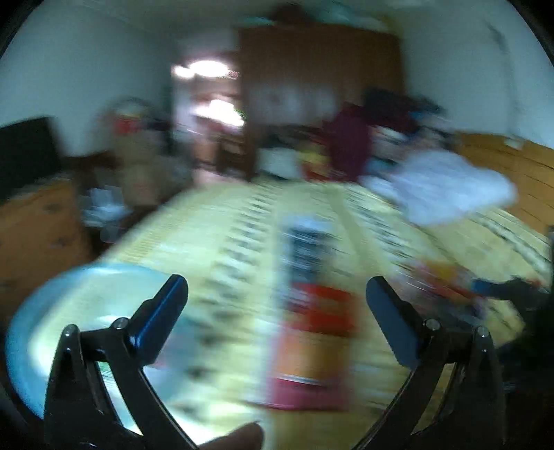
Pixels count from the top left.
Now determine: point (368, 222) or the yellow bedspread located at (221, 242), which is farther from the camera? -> point (368, 222)
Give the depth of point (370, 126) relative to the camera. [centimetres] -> 157.8
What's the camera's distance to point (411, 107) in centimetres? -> 148.3
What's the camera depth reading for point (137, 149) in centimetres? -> 135.9
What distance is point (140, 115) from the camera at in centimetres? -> 140.7
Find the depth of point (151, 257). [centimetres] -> 60.0
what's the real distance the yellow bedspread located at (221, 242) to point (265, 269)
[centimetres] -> 21.6
